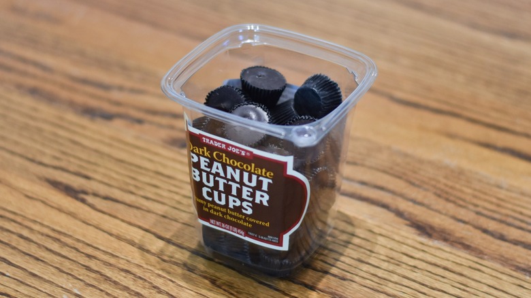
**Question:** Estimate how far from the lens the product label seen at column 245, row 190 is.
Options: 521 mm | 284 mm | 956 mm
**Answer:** 521 mm

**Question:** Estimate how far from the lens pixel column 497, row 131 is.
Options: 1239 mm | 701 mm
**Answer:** 701 mm

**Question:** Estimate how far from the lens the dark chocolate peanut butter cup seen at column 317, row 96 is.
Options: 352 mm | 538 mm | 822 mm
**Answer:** 538 mm

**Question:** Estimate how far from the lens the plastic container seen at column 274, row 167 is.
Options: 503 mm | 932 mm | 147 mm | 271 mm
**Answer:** 503 mm

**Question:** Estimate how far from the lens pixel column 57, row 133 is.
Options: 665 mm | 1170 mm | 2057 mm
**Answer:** 665 mm

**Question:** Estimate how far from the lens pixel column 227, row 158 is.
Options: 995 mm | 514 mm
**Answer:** 514 mm

